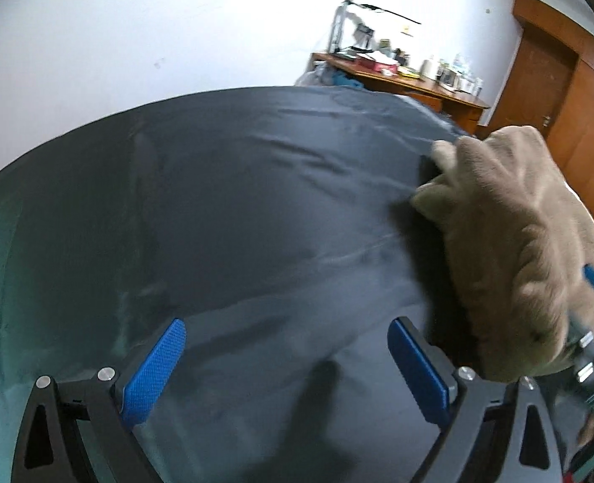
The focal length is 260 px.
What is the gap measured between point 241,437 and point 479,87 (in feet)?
10.743

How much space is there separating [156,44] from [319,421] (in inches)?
57.91

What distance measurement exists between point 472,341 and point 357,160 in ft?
0.708

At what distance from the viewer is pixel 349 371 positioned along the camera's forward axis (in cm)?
13.2

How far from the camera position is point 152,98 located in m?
1.055

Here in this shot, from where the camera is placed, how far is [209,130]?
269 millimetres

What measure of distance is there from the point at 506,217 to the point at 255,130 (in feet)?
0.881

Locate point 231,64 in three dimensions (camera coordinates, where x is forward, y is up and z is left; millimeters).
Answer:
(1122, 971, 352)

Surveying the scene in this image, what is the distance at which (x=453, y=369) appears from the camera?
0.222 feet

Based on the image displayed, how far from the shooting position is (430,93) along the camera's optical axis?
4.119ft

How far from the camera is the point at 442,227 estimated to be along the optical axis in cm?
20.1

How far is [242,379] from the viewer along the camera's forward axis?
12.2 cm

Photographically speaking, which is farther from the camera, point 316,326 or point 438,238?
point 438,238

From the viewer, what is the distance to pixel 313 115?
0.332 meters

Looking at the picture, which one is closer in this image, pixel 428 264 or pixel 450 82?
pixel 428 264

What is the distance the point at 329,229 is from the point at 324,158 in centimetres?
10.0

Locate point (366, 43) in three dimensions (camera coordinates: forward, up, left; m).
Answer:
(1.253, 1.294, -0.464)

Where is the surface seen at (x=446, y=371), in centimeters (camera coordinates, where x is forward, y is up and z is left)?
(6.8, -4.4, -5.1)

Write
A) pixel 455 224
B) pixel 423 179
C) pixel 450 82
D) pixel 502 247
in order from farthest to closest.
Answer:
pixel 450 82 > pixel 423 179 > pixel 455 224 > pixel 502 247

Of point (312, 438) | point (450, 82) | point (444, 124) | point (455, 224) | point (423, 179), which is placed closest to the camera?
point (312, 438)

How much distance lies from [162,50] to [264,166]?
1.262m

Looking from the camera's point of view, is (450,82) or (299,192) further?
(450,82)

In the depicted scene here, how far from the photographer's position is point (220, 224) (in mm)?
185
